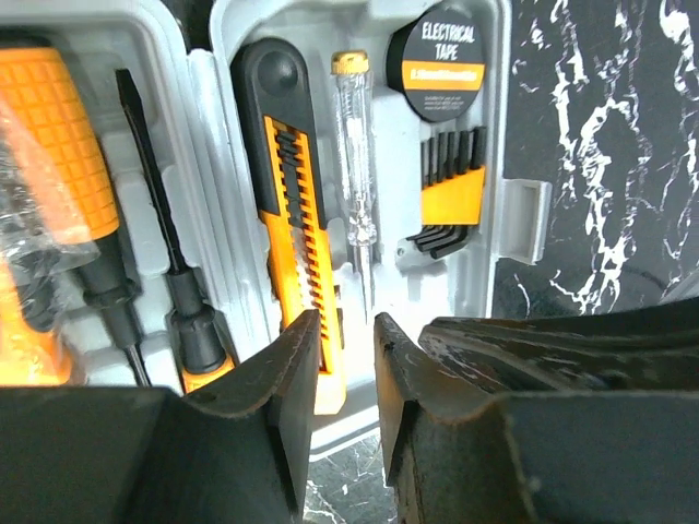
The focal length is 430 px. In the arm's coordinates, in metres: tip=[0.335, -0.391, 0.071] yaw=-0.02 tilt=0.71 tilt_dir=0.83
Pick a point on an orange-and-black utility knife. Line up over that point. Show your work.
Orange-and-black utility knife: at (268, 70)
Spot straight below the gripper: (308, 289)
Error right in the image ≈ -0.014 m
Error up in the image ≈ 0.082 m
Image right, in the arm's axes = (cos(yaw), sin(yaw)) = (cos(-0.02), sin(-0.02)) = (1.000, -0.020)
Image up, in the arm's axes = (-sin(yaw), cos(yaw)) = (0.020, 1.000)
Move = error right × image right + error up × image up = -0.014 × (1.000, -0.020) + 0.082 × (0.020, 1.000) = (-0.012, 0.082) m
New position = tip + move = (0.335, -0.391) + (-0.012, 0.082) = (0.323, -0.309) m
Length of the move = √((-0.012)² + 0.082²) = 0.083 m
Lined up to begin with (within 0.02 m)? 0.083 ≥ 0.02, so no
